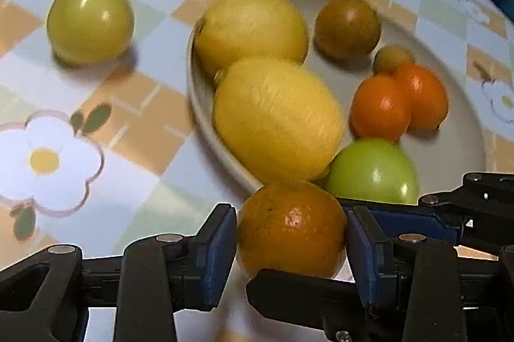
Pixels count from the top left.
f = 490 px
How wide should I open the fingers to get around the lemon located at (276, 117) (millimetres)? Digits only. 63
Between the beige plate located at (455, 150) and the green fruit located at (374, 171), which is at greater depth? beige plate
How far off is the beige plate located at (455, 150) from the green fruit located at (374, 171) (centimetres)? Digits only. 10.4
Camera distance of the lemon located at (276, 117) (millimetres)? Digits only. 209
